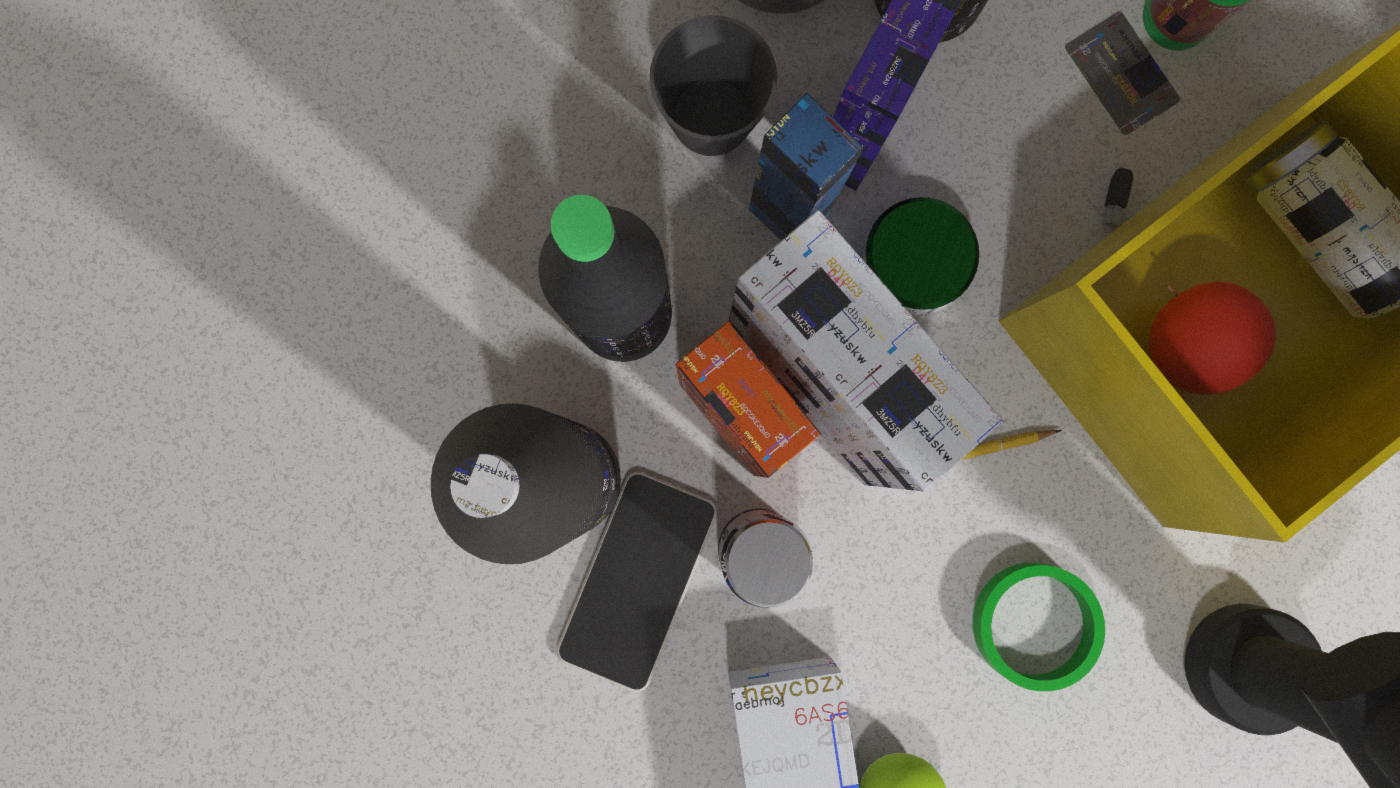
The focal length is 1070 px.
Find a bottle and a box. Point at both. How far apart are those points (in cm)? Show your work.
Bottle: at (521, 482), depth ≈ 52.8 cm
Box: at (745, 402), depth ≈ 64.8 cm
Offset across the image ≈ 12.2 cm
Depth offset = 64.8 - 52.8 = 12.0 cm
Distance = √(offset across the image² + depth offset²) = √(12.2² + 12.0²) = 17.1 cm
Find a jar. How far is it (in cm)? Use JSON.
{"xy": [1335, 217], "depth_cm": 76.7}
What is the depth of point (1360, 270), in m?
0.771
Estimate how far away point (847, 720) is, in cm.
74.7
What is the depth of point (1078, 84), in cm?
84.1
